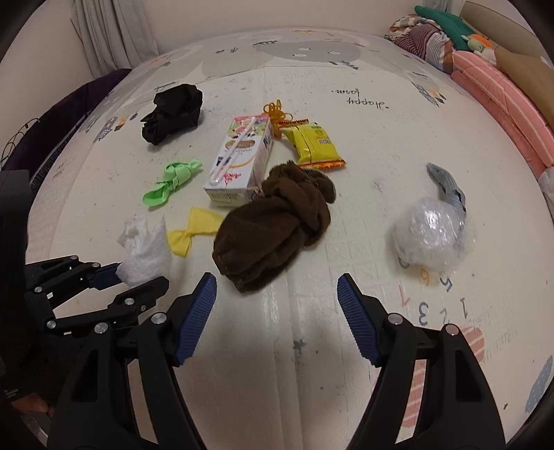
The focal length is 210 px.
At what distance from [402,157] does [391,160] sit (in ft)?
0.077

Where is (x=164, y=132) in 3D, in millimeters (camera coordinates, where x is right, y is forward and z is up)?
(-180, 290, 146)

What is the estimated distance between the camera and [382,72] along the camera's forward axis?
1.311 ft

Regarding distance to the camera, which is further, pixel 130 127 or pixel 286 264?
pixel 130 127

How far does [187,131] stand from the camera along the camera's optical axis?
0.318 m

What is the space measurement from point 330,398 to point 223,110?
1.405 feet

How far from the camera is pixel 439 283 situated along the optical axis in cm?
17.4

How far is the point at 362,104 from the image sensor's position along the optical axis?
1.069 feet

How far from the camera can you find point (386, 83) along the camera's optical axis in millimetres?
369

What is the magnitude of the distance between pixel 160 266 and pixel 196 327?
0.085 m

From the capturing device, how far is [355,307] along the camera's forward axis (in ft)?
0.302

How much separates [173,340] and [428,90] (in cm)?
67.3

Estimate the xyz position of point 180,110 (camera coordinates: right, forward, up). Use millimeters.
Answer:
(-152, 281, 179)

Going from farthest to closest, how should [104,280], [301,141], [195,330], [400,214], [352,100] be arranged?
[352,100]
[301,141]
[400,214]
[104,280]
[195,330]

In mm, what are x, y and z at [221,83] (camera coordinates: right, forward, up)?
(-124, 396, 314)

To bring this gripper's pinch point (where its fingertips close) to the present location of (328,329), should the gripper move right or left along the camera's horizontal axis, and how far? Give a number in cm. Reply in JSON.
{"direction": "right", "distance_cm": 4.5}

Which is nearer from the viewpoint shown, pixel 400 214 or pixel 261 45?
pixel 400 214

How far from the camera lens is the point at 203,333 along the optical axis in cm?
17.1

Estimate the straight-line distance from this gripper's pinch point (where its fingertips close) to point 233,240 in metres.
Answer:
0.042

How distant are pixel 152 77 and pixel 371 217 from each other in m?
0.836

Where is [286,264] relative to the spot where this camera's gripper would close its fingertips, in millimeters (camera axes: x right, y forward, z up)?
(8, 67, -2)

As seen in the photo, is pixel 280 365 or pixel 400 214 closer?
pixel 280 365

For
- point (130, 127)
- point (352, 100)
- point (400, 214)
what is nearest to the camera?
point (400, 214)

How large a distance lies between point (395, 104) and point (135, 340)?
488 mm

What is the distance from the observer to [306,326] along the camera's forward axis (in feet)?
0.560

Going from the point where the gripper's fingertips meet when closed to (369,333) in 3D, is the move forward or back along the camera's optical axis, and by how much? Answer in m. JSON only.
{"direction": "back", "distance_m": 0.056}

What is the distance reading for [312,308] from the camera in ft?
0.584
